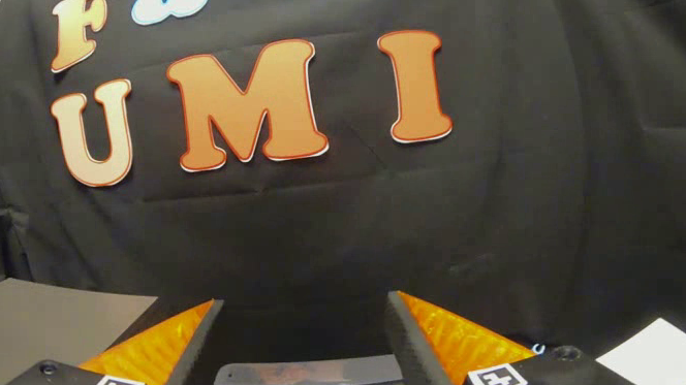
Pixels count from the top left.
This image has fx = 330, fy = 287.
### What's the distance to the spot at pixel (229, 162) from the camera position, in cm?
approximately 78.0 cm

### Is the spot at pixel (357, 258) less than 50 cm from the camera? Return a boolean.
false

### Report the depth value at the spot at pixel (179, 136). In cm, please.
approximately 74.9 cm

### Work out how far the spot at pixel (361, 1) is from the camera's viewpoint. In cm, please.
approximately 72.9 cm

### Let me know the depth of the spot at pixel (332, 338). In cm, please.
approximately 92.2 cm

### depth of the spot at pixel (359, 268)
In cm, please.
approximately 88.0 cm

